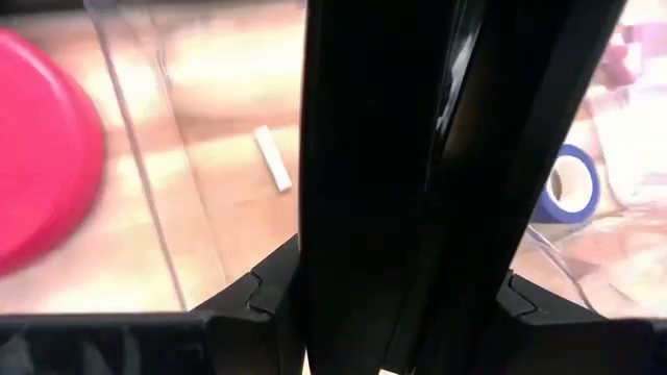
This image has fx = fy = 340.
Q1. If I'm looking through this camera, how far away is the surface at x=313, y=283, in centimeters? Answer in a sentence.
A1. Along the camera's viewing axis, the surface at x=313, y=283 is 7.1 cm out.

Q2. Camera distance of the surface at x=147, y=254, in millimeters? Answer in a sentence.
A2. Along the camera's viewing axis, the surface at x=147, y=254 is 212 mm out.

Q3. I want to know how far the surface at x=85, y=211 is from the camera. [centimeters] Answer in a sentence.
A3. From the viewpoint of this photo, the surface at x=85, y=211 is 20.4 cm away.

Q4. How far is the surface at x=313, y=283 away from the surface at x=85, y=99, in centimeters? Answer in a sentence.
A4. The estimated distance from the surface at x=85, y=99 to the surface at x=313, y=283 is 21.7 cm.

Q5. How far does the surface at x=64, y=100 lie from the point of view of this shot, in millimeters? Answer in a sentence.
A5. Along the camera's viewing axis, the surface at x=64, y=100 is 192 mm out.

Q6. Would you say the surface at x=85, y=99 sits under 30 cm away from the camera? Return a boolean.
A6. True

